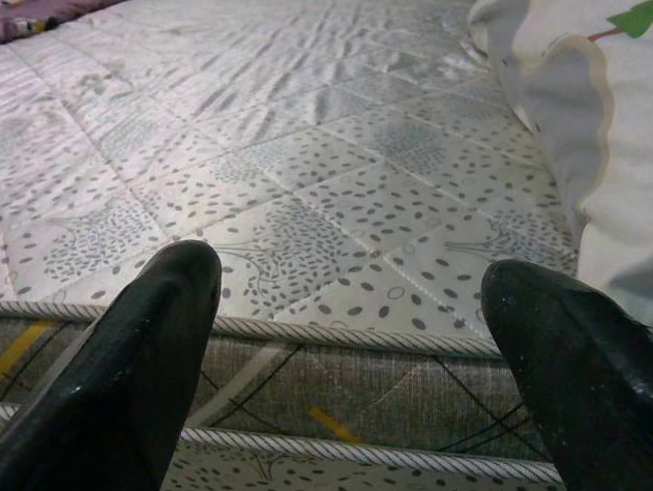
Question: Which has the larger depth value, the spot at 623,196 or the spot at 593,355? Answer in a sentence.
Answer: The spot at 623,196 is farther.

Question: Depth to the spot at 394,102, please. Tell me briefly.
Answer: About 0.506 m from the camera.

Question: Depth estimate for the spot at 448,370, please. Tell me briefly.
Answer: Maybe 0.218 m.

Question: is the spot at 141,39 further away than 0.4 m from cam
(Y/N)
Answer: Y

